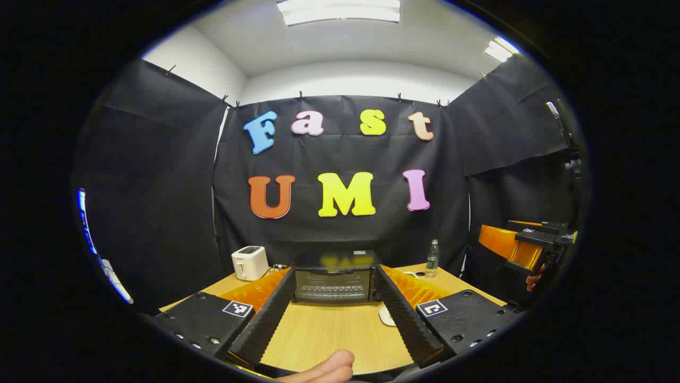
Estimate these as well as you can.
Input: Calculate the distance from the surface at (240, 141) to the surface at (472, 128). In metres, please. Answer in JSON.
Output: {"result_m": 1.650}
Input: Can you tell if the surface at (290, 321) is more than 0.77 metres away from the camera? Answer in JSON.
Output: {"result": false}
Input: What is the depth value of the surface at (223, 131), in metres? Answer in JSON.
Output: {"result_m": 0.948}
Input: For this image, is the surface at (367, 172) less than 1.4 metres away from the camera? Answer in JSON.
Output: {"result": true}
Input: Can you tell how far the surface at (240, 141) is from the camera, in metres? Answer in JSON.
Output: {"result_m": 1.000}
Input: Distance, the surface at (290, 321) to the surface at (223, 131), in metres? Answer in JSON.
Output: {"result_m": 1.319}
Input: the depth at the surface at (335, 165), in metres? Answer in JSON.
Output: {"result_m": 1.009}
